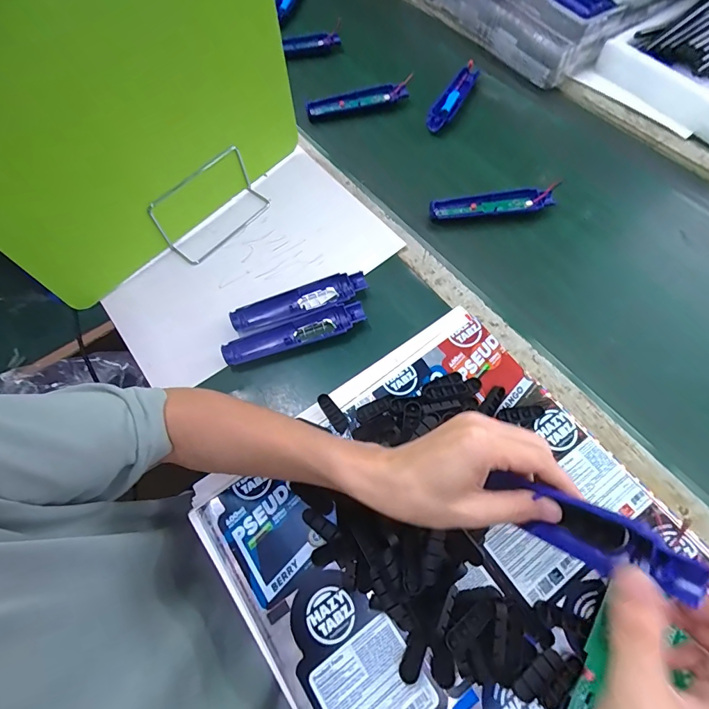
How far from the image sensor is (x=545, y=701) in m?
0.331

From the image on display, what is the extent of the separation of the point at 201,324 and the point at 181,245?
0.137m

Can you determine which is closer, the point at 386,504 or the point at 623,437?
the point at 386,504

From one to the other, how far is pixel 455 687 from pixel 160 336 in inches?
19.02

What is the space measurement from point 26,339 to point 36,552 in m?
1.687

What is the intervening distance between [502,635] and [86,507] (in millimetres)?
362

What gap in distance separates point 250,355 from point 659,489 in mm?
463

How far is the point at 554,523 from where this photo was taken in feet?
0.877

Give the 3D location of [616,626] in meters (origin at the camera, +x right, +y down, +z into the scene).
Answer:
(0.140, 0.146, 0.217)

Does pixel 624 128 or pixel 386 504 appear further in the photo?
pixel 624 128

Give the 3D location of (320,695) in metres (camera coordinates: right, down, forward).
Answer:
(-0.028, 0.285, 0.337)

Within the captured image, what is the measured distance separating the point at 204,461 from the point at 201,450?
1.4 centimetres

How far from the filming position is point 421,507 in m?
0.274

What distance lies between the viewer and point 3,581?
22.9 centimetres

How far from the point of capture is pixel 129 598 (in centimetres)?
32.9

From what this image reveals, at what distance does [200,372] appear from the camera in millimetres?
510

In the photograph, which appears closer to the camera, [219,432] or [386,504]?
[386,504]

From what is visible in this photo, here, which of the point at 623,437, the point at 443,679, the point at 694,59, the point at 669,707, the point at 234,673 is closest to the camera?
the point at 669,707

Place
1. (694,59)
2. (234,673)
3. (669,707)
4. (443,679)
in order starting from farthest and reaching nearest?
(694,59), (234,673), (443,679), (669,707)

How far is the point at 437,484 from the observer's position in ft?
0.875

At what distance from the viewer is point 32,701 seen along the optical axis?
21.6 centimetres

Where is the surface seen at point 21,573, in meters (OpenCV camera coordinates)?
(-0.199, 0.131, 0.242)

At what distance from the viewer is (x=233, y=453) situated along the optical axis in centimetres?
35.1
